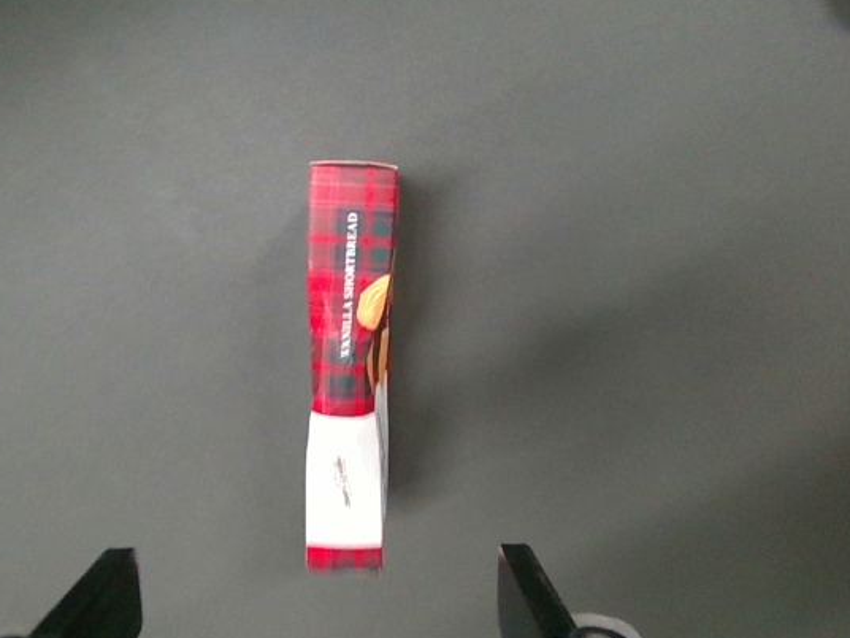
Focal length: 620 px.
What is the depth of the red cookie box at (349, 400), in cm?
31.2
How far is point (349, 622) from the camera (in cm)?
44.4
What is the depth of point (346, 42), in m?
0.36
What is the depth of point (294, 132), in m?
0.37
